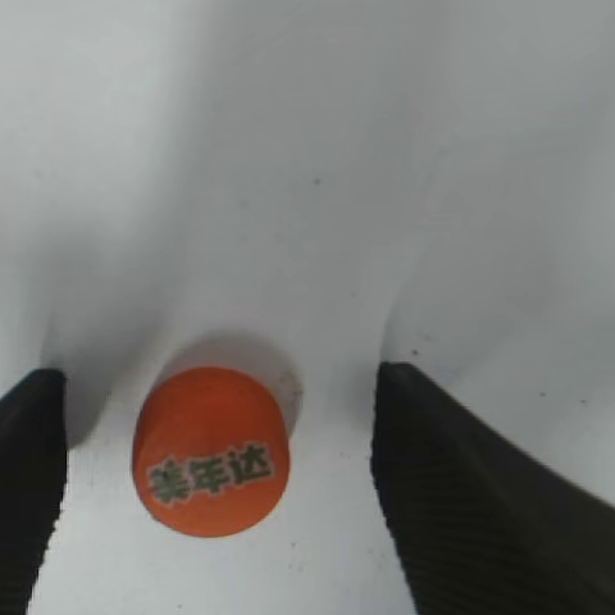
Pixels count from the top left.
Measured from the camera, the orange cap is 10.4 centimetres away.
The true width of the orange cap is 2.6 centimetres.
